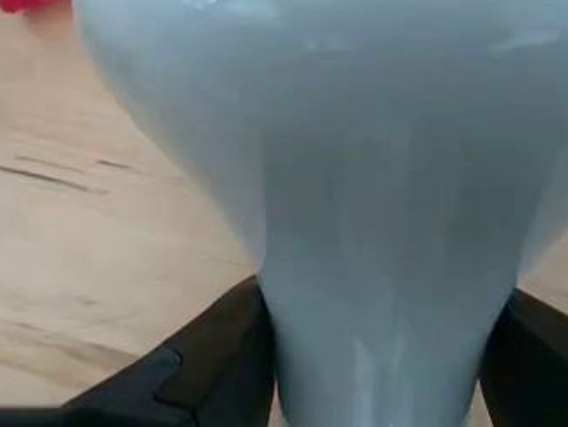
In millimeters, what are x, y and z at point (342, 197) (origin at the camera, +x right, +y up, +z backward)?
(8, 2, -76)

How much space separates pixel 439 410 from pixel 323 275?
31mm

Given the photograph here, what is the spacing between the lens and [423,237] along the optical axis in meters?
0.077

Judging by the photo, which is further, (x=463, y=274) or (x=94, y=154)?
(x=94, y=154)

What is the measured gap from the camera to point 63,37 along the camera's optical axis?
15.4cm

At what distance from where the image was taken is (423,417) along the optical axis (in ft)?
0.290

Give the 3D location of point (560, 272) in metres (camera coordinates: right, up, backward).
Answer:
(0.068, -0.015, -0.133)

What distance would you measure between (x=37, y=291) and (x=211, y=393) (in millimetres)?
104

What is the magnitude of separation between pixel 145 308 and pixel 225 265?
23 mm

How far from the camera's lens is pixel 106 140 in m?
0.150

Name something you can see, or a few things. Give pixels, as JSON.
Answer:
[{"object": "small white frosted lightbulb", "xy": [411, 140]}]

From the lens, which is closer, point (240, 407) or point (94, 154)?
point (240, 407)

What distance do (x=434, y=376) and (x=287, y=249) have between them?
3.1 centimetres

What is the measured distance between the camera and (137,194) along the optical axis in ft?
0.486

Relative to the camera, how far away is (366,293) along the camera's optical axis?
8.0cm

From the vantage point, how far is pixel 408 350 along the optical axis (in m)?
0.083

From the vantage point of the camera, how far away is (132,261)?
5.78 inches
